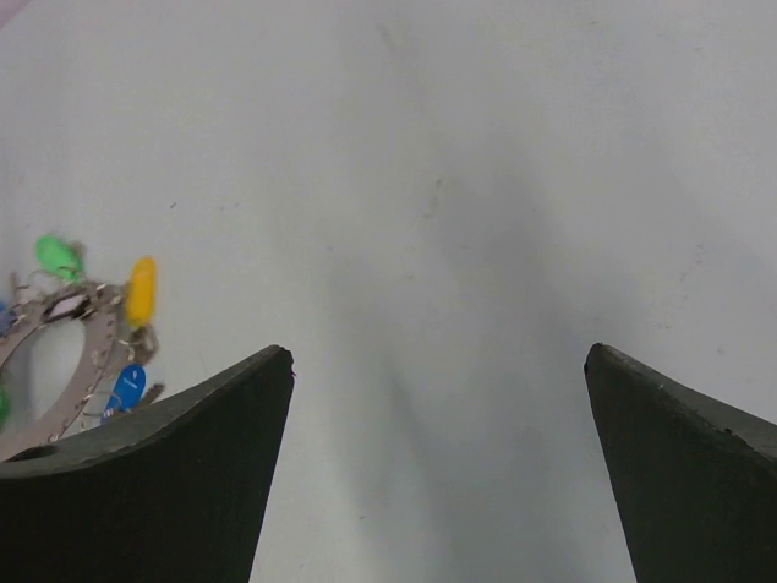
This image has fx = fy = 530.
For the next grasp on the green key @ x=60, y=262, shift left or shift right? -> I'd say left.
What forward distance along the gripper's pointing direction separates the fingertips from the green key @ x=60, y=262? Give it in centimetres. No need to be exact. -> 18 cm more.
